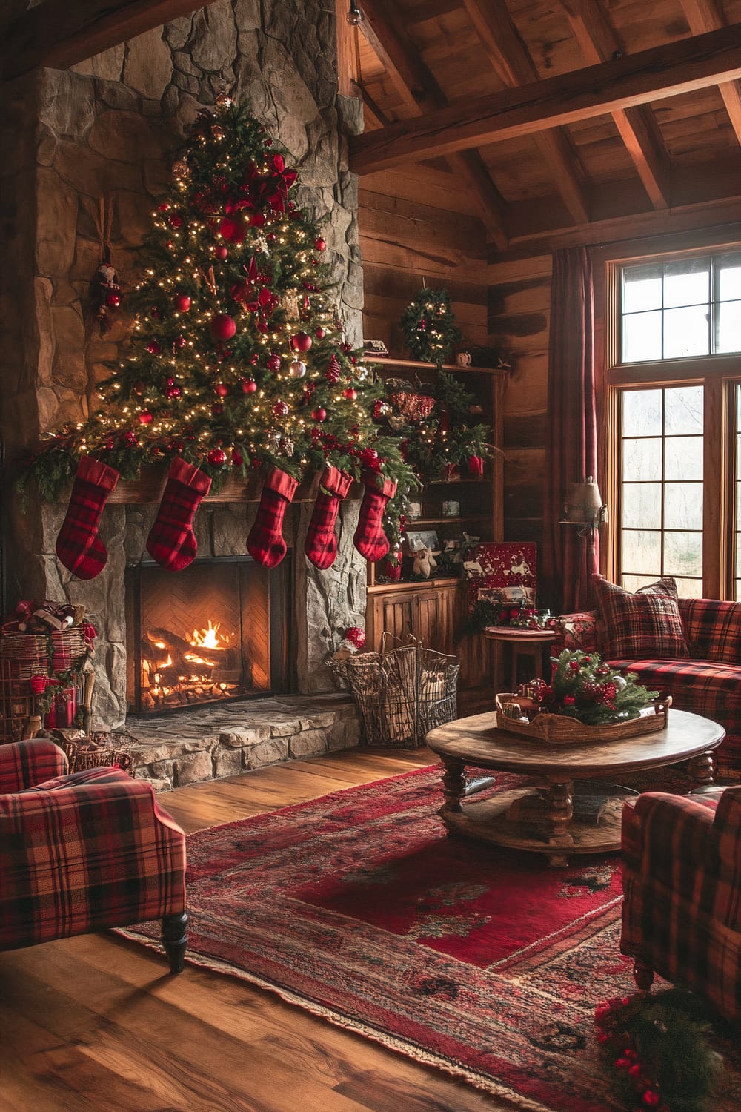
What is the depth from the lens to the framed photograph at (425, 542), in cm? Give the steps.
Edges: (406, 542), (438, 540)
Real size parallel to the image plane ≈ 20.2 cm
Apparent size = √((438 - 406)² + (542 - 540)²) = 32 px
Focal length ≈ 1040 px
Distance = focal length · real size / apparent size = 1040 · 20.2 / 32 = 656.5 cm
